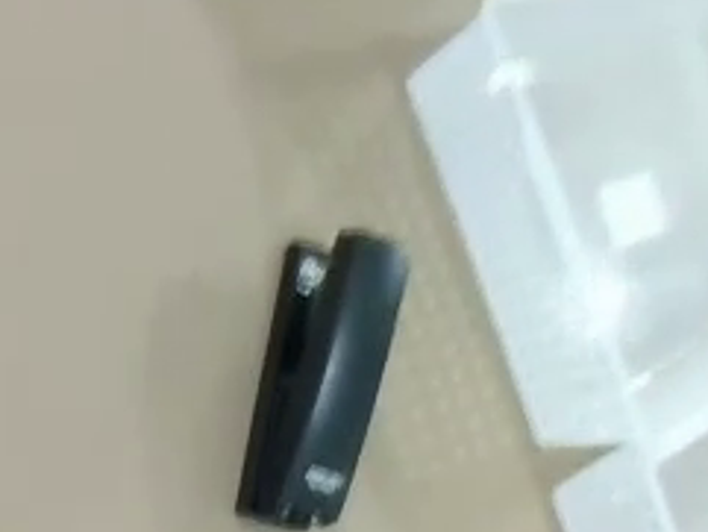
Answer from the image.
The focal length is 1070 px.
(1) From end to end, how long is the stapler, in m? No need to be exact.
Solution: 0.12 metres
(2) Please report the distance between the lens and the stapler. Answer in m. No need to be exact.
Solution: 0.40 metres
